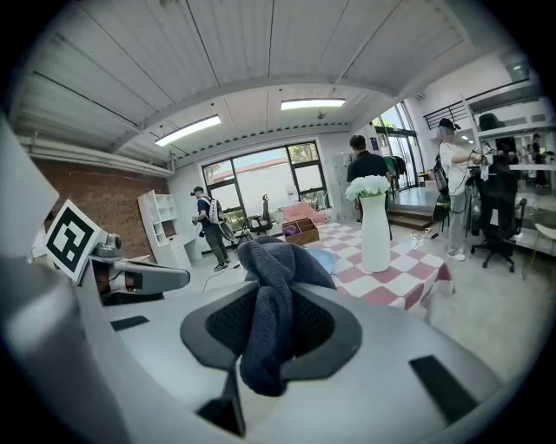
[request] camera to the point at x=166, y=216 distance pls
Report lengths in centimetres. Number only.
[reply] 276.8
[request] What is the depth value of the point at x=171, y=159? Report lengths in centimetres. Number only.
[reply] 292.2
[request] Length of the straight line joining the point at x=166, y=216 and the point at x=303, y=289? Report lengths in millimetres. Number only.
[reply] 3878
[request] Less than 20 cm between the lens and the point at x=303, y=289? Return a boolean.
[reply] true
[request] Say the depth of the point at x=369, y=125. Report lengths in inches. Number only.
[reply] 131.2
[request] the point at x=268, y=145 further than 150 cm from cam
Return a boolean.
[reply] true
